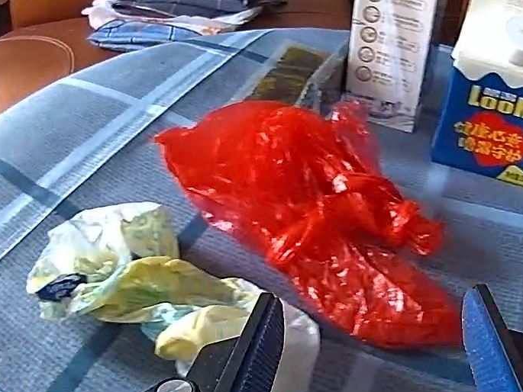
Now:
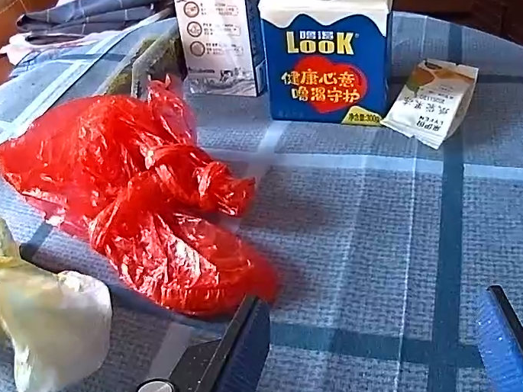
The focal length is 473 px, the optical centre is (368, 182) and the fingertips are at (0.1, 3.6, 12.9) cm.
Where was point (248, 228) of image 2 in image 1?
[428, 268]
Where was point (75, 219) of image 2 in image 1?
[250, 227]
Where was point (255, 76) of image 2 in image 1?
[416, 114]
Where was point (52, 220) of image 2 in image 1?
[220, 223]
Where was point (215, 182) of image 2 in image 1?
[412, 221]
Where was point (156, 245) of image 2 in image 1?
[351, 273]
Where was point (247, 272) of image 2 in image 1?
[445, 314]
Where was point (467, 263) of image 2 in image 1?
out of view
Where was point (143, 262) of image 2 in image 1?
[334, 288]
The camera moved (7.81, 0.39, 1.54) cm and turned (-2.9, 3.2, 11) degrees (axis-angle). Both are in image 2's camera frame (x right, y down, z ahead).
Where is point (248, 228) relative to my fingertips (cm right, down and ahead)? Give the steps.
Match in image 1: (428, 268)
Lens distortion: small
Without the rotation = (428, 268) rotated by (2.9, -3.2, -11) degrees = (414, 233)
Disparity in x = 414 - 248 = 166 px
Pixels from centre = 414 - 368 = 46 px
Depth = (focal length × move right - pixels from centre × move ahead) / disparity = (473 × 7.81 - 46 × 1.54) / 166 = (3694.13 - 70.84) / 166 = 3623.29 / 166 = 21.8 cm
Right of the camera ≈ -5.7 cm
Down from the camera ≈ 2.2 cm
From the fingertips = (right, down, depth) - fingertips = (-5.7, 2.2, 21.8) - (0.1, 3.6, 12.9) = (-5.8, -1.4, 8.9) cm
Between the fingers? no
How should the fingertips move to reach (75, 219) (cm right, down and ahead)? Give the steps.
Match in image 1: (250, 227)
Lens distortion: too large to triangulate
Depth by eye ≈ 19.1 cm
Right of the camera ≈ -13.8 cm
Down from the camera ≈ 1.7 cm
From the fingertips = (right, down, depth) - fingertips = (-13.8, 1.7, 19.1) - (0.1, 3.6, 12.9) = (-13.9, -1.9, 6.2) cm
Between the fingers? no
